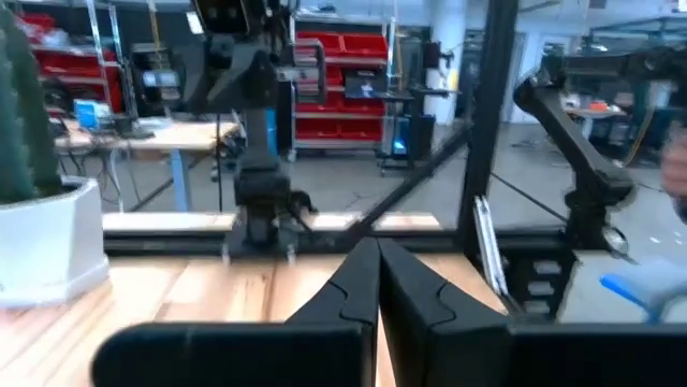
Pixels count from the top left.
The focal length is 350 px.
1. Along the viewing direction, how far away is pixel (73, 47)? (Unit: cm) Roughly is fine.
About 360 cm
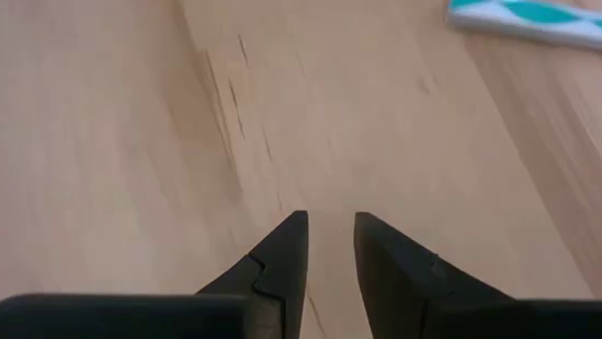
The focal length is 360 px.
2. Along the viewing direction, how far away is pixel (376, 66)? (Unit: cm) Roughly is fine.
About 15 cm
